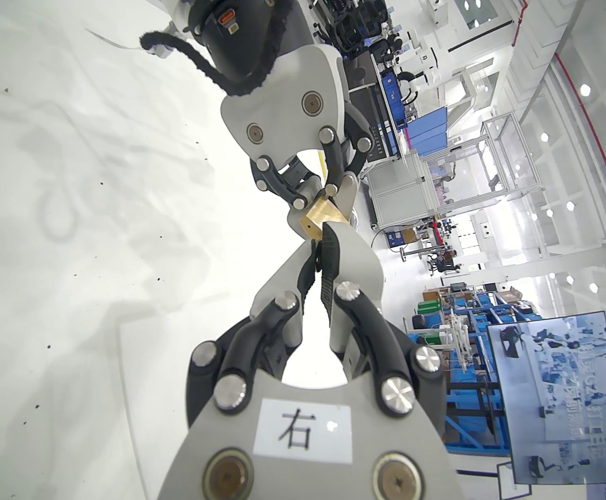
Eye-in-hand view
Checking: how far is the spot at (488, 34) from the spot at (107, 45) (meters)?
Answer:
7.290 meters.
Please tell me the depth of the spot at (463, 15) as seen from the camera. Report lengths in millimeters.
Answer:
4580 millimeters.
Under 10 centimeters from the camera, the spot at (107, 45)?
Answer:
Nope.
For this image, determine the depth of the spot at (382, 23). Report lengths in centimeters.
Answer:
344.7 centimeters.
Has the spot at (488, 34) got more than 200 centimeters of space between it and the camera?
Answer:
Yep.
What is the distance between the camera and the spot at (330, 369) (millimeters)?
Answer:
416 millimeters.
